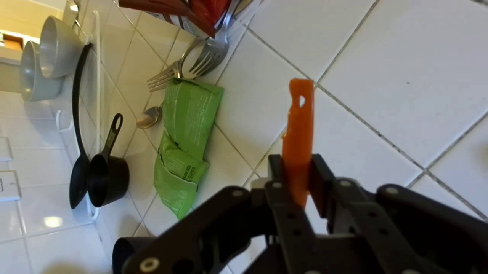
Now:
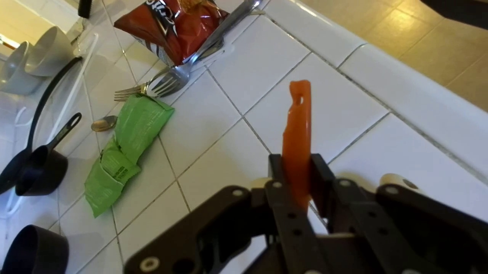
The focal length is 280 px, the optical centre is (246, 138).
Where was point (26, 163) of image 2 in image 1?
[89, 172]
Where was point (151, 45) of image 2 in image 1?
[171, 17]
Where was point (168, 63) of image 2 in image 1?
[198, 35]
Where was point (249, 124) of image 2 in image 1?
[330, 94]
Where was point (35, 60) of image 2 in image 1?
[48, 61]
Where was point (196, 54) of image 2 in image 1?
[228, 14]
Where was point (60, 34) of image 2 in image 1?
[59, 23]
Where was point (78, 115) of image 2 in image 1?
[119, 115]
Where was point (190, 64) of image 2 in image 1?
[224, 28]
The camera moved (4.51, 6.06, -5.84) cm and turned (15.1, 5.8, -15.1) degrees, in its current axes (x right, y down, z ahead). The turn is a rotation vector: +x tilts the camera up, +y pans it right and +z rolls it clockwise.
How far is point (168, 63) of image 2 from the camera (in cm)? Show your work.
Same point in image 1: (198, 35)
Lens distortion: small
With the camera's turn undone = (198, 35) rotated by (-15.1, -5.8, 15.1) degrees = (190, 99)
Shift in y = 99 − 63 = 36 px
Pixels from centre = 99 − 138 = -39 px
Depth = (focal length × move down − pixels from centre × move ahead) ÷ shift = (280 × 6.06 − (-39) × (-5.84)) ÷ 36 = (1696.8 − 227.76) ÷ 36 = 1469.04 ÷ 36 = 40.8 cm
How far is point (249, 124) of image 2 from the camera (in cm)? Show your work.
Same point in image 1: (330, 94)
Lens distortion: small
With the camera's turn undone = (330, 94) rotated by (-15.1, -5.8, 15.1) degrees = (299, 187)
Shift in y = 187 − 124 = 63 px
Pixels from centre = 187 − 138 = 49 px
Depth = (focal length × move down − pixels from centre × move ahead) ÷ shift = (280 × 6.06 − 49 × (-5.84)) ÷ 63 = (1696.8 − (-286.16)) ÷ 63 = 1982.96 ÷ 63 = 31.5 cm
